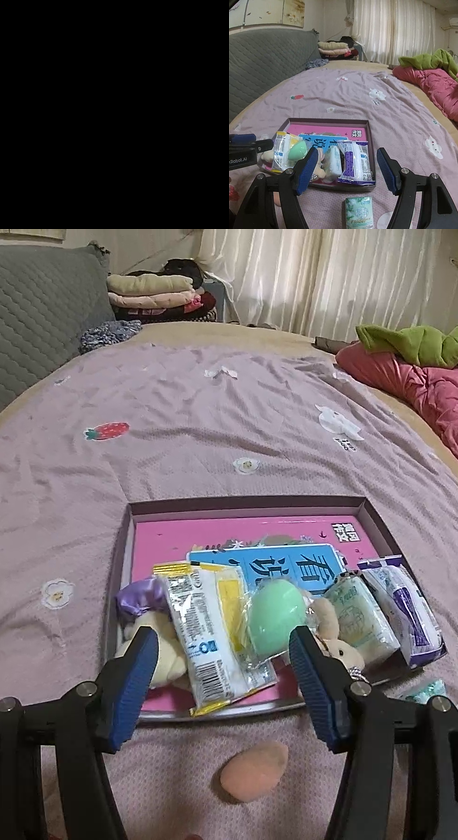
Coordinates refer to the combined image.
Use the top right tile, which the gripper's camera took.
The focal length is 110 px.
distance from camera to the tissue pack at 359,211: 5.4 inches
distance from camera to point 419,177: 2.4 inches
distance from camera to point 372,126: 14.4 inches
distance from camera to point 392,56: 86.6 inches
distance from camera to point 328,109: 18.0 inches
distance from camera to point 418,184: 2.2 inches
